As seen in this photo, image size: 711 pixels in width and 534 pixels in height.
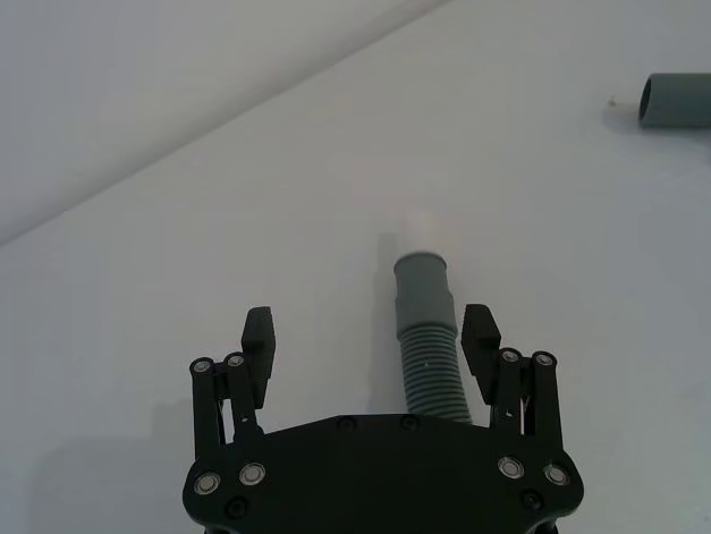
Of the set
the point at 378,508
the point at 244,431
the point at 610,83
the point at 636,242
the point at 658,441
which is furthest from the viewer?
the point at 610,83

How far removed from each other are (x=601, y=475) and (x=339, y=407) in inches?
4.34

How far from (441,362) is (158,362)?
6.06 inches

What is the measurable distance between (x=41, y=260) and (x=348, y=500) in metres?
0.306

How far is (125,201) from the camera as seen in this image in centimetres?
32.4

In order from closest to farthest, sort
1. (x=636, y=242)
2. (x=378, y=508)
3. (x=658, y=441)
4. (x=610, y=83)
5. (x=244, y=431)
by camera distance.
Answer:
(x=378, y=508) < (x=244, y=431) < (x=658, y=441) < (x=636, y=242) < (x=610, y=83)

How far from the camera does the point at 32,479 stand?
0.696 ft

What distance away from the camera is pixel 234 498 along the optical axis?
0.290ft

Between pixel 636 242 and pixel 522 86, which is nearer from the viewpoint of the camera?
pixel 636 242

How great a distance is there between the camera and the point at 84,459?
0.213m

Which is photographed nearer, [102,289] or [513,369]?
[513,369]

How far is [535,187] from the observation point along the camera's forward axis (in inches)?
10.22

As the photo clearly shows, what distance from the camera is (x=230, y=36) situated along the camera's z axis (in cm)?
32.6

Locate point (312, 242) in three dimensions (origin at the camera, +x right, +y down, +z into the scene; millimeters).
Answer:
(-26, -15, 269)

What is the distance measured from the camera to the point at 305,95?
35.6 centimetres

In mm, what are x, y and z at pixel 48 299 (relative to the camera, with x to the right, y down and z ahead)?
(-194, 21, 277)

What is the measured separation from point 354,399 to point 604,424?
0.350 feet

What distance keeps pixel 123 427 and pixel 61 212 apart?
193 mm

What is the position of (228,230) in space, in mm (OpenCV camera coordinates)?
(-82, -23, 287)

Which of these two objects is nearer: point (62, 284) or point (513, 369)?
point (513, 369)

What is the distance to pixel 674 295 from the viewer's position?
20.9 centimetres

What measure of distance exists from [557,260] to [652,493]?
0.109 metres

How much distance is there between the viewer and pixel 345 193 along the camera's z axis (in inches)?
11.29
